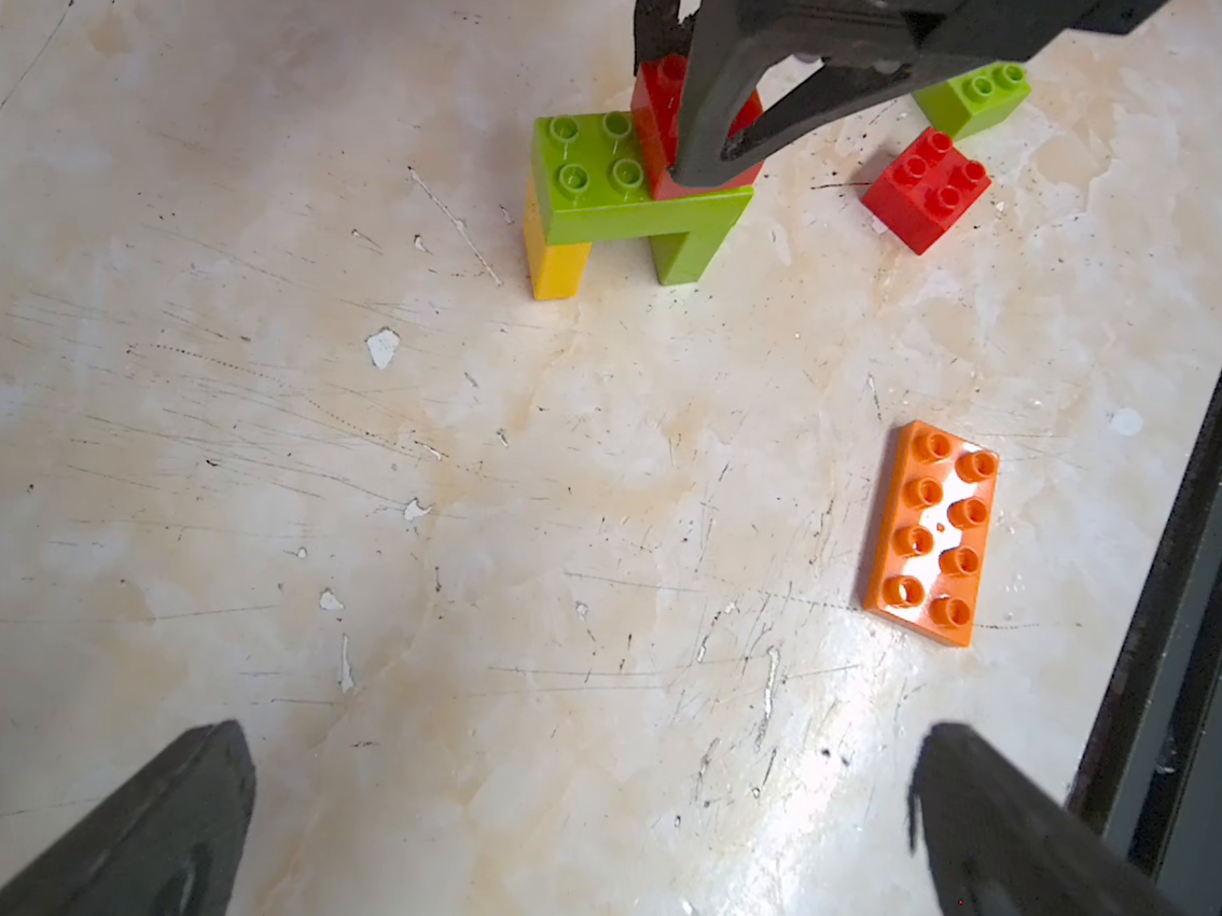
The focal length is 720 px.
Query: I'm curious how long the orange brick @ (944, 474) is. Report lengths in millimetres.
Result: 62 millimetres.
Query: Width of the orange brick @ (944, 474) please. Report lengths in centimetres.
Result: 3.5 centimetres.
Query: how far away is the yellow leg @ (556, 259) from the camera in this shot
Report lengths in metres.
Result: 0.238 metres.
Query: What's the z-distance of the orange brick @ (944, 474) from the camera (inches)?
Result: 9.7 inches.
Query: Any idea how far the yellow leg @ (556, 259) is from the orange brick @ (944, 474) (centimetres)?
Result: 14.9 centimetres.
